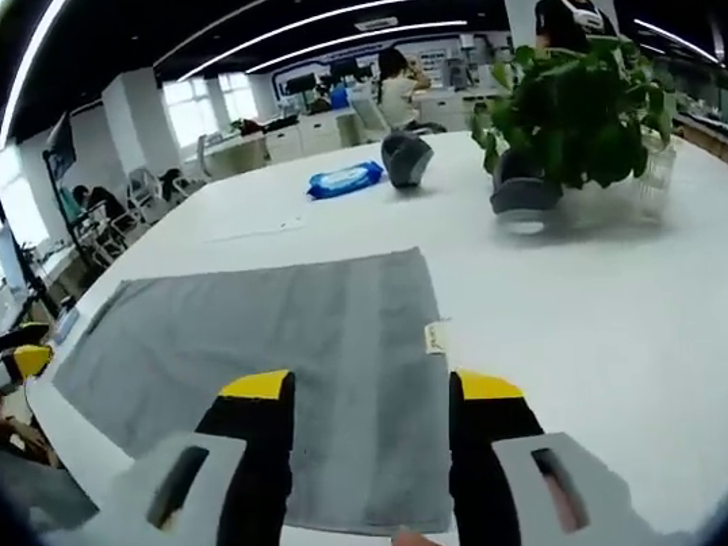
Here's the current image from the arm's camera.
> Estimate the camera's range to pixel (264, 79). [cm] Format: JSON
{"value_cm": 566.2}
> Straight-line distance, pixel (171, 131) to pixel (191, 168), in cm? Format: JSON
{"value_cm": 186.7}
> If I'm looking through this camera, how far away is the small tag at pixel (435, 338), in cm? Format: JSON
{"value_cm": 27.1}
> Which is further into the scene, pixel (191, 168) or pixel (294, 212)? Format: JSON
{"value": "pixel (191, 168)"}
